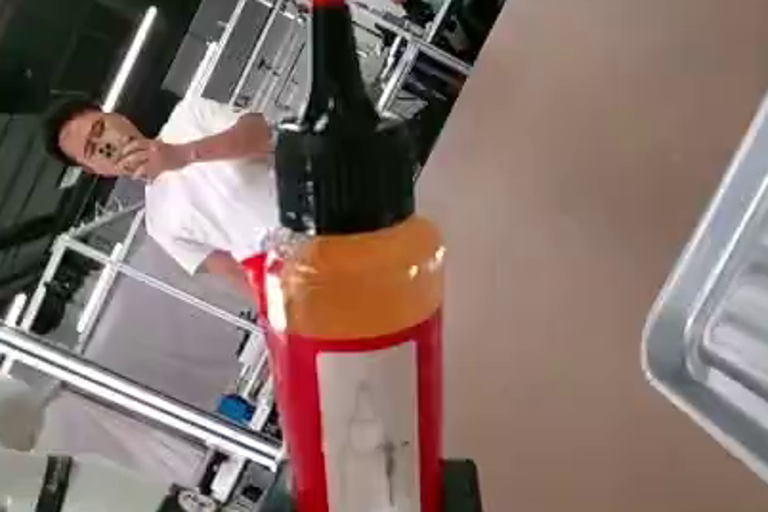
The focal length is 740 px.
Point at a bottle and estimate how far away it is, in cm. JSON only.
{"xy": [354, 260], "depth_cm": 11.2}
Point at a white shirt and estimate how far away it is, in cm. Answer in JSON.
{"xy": [211, 207], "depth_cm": 200.5}
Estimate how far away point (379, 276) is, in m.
0.112
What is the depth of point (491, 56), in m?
1.126
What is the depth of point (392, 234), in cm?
11.5
